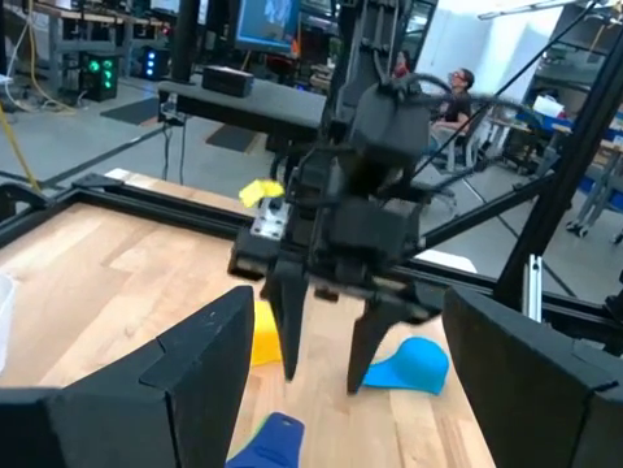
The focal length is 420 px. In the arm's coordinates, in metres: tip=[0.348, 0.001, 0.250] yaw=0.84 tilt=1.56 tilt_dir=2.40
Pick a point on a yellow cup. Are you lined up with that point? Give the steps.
Yellow cup: pixel (264, 341)
Spot straight below the gripper: below the image
Gap right in the image ≈ -0.008 m
Gap up in the image ≈ 0.287 m
Image right, in the arm's axes = (cos(yaw), sin(yaw)) = (cos(0.84), sin(0.84)) = (0.667, 0.745)
Image up, in the arm's axes = (-sin(yaw), cos(yaw)) = (-0.745, 0.667)
Move = gap right × image right + gap up × image up = -0.008 × (0.667, 0.745) + 0.287 × (-0.745, 0.667) = (-0.219, 0.185) m
Target = tip + move = (0.348, 0.001) + (-0.219, 0.185) = (0.129, 0.186) m
Length of the move = √((-0.219)² + 0.185²) = 0.287 m
Lined up (within 0.02 m)? 0.287 ≥ 0.02, so no
